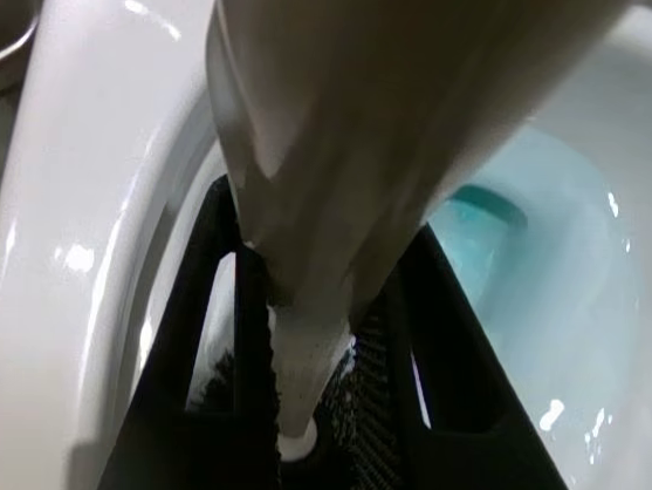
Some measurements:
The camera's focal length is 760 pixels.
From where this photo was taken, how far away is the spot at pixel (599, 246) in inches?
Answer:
That's 15.8 inches.
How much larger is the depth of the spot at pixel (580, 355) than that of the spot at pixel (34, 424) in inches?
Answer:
7.1 inches farther.
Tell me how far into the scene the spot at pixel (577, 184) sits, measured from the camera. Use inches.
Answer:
The depth is 15.6 inches.
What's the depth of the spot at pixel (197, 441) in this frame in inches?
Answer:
Somewhere near 3.2 inches.
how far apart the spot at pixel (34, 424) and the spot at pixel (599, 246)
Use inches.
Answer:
The distance is about 11.6 inches.
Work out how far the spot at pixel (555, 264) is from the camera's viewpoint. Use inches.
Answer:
That's 16.4 inches.
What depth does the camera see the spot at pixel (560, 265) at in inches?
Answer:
About 16.3 inches.
